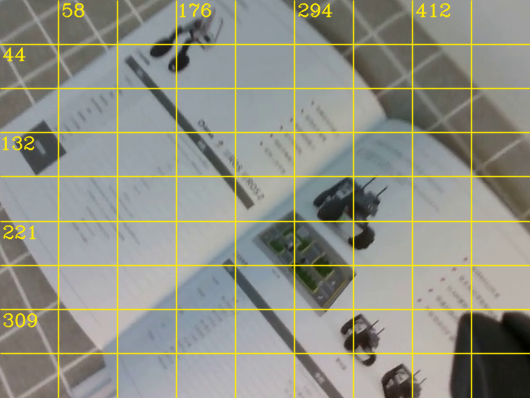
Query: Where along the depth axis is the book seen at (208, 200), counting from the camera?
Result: 443 mm
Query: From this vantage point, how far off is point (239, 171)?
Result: 446 mm
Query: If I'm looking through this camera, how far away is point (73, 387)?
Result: 425 mm
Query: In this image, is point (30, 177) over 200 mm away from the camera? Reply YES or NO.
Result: YES
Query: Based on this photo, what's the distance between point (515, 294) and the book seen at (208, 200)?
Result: 234 mm
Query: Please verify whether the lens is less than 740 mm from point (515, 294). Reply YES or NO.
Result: YES
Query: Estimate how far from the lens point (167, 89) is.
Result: 480 mm
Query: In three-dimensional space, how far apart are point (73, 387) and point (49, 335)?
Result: 44 mm
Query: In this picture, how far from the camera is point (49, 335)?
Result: 439 mm
